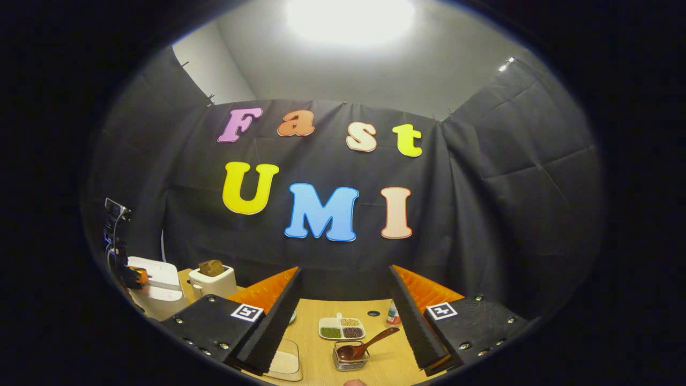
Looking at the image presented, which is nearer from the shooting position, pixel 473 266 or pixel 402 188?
pixel 473 266

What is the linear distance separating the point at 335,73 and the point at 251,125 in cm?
124.1

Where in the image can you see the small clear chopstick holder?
(351, 358)

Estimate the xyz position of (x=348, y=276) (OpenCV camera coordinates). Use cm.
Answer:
(2.0, 44.9, 75.1)

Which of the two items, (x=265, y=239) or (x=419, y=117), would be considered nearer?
(x=265, y=239)

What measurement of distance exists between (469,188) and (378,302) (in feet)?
2.717

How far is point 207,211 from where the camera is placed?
2.338ft

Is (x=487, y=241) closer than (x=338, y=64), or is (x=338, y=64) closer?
(x=487, y=241)

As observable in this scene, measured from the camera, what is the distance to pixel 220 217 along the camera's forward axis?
2.375 feet

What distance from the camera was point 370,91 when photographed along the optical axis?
159.7cm

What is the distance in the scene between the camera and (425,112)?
157.4 cm

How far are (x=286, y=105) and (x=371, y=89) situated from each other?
1.100m

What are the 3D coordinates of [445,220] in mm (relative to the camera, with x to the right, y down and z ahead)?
(550, 155, 817)

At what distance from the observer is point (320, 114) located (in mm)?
1010

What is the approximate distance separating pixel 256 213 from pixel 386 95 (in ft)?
6.004

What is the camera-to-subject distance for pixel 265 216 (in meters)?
0.773

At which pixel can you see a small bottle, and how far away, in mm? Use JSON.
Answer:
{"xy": [393, 313], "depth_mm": 410}

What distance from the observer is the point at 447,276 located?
26.12 inches

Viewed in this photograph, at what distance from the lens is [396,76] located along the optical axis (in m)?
1.324

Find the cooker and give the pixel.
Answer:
(151, 279)
